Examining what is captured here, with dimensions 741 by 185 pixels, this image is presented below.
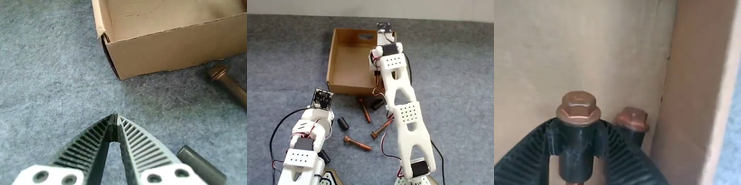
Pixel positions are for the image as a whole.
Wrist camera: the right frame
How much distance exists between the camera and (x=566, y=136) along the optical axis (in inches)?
4.33

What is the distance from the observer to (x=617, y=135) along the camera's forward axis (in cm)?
11.2

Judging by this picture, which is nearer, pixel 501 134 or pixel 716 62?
pixel 716 62

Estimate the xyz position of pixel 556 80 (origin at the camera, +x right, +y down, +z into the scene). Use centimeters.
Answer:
(-4.1, -0.8, 15.3)

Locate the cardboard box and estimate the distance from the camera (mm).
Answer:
[705,62], 97 mm

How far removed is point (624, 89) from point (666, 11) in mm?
54

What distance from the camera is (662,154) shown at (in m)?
0.136

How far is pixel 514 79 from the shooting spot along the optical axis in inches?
6.02

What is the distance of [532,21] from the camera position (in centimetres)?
14.5

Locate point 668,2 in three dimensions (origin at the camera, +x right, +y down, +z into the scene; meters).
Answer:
(0.030, -0.054, 0.143)

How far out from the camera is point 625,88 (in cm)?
15.3

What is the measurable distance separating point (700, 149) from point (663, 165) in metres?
0.043

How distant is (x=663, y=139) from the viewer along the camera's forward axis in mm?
137

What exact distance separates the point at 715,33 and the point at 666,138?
0.063 metres

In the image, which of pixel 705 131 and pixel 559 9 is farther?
pixel 559 9

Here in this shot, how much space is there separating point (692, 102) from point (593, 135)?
0.048 meters

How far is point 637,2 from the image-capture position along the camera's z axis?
143 millimetres

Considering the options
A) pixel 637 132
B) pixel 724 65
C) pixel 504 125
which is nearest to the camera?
pixel 724 65
